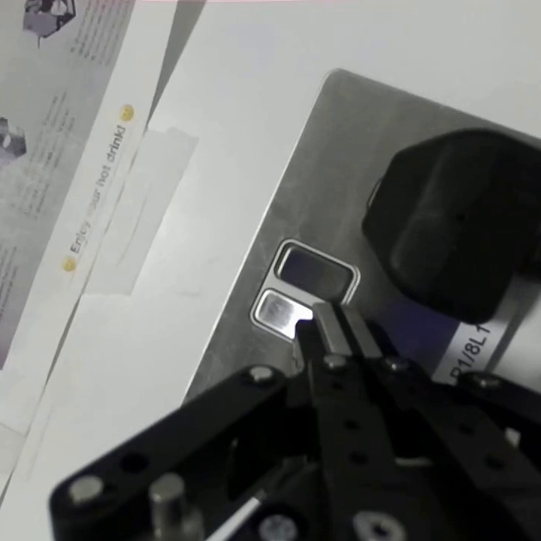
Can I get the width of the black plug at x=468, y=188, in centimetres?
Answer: Just about 4.4 cm.
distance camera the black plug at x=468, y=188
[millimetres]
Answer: It's about 137 mm away.
